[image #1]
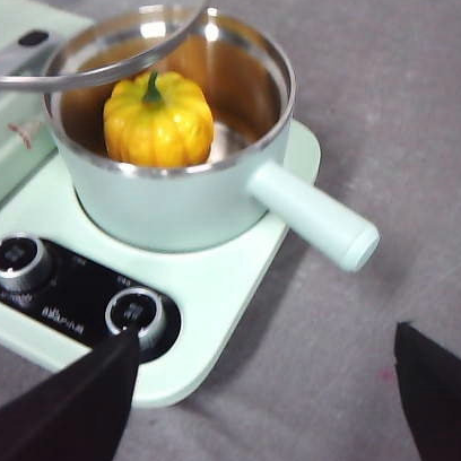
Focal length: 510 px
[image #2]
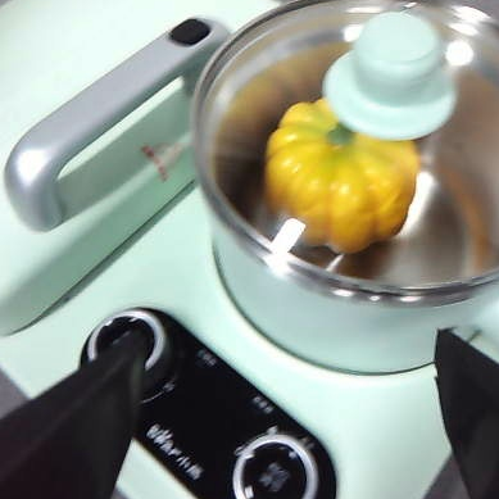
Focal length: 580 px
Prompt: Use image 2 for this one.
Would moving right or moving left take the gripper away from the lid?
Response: Left

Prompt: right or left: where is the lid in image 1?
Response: Left

